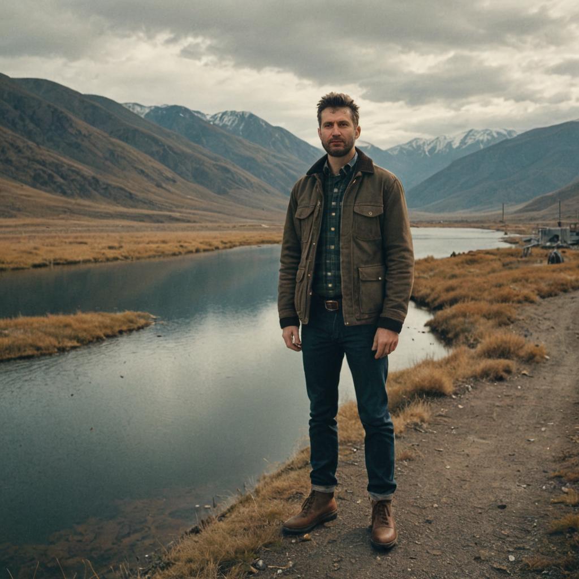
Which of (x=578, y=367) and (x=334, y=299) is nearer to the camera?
(x=334, y=299)

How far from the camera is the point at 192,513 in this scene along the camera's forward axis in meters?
6.88

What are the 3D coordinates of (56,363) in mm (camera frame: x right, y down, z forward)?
(-6725, 2144, 14273)

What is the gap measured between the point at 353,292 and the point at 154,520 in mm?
4759

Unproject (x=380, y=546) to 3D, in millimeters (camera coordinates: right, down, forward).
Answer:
(756, 2127, 4098)

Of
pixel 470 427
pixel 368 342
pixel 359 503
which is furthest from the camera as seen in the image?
pixel 470 427

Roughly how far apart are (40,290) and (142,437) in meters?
20.0

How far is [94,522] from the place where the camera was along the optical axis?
6.74 meters

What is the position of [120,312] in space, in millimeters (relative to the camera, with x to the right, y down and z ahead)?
(-7136, 965, 20859)

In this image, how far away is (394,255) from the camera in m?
4.04

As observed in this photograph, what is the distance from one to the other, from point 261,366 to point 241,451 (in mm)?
5545

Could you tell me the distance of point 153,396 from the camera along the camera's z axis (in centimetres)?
1166

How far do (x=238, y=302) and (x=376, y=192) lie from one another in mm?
21120

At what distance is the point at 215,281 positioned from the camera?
31.4 meters

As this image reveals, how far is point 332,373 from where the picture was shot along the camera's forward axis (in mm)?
4391

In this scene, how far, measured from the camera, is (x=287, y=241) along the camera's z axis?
15.0 feet

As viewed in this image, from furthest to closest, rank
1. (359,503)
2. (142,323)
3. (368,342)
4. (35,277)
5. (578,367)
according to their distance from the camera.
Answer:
(35,277) → (142,323) → (578,367) → (359,503) → (368,342)

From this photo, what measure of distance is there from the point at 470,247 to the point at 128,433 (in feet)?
162

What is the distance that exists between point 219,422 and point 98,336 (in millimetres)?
9031

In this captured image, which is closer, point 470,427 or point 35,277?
point 470,427

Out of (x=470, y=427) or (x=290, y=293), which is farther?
(x=470, y=427)

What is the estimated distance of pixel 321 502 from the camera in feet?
15.1

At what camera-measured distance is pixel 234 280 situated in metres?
32.0
